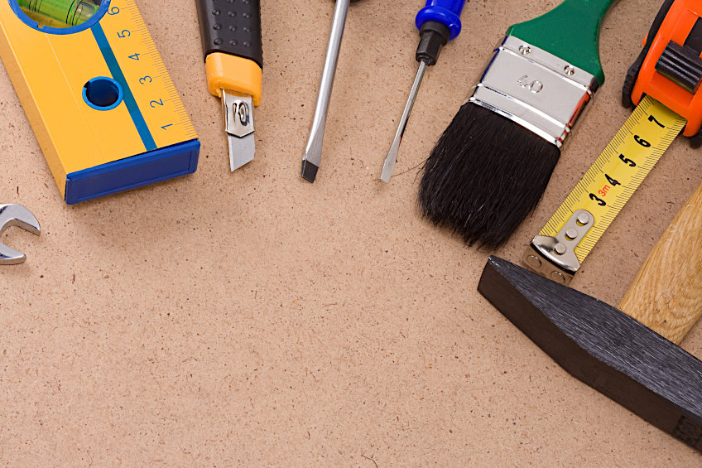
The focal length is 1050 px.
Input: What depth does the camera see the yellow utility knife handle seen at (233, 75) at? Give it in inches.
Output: 16.3 inches
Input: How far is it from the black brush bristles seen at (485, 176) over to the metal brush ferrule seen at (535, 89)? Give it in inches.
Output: 1.7 inches
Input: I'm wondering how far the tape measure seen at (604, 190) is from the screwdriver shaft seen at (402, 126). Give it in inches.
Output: 3.3 inches
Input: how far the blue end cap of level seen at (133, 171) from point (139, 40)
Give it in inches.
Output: 2.2 inches
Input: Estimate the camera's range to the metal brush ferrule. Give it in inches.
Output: 16.6 inches
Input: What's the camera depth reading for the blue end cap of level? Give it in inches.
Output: 15.5 inches
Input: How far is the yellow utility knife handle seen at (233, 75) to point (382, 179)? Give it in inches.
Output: 2.8 inches
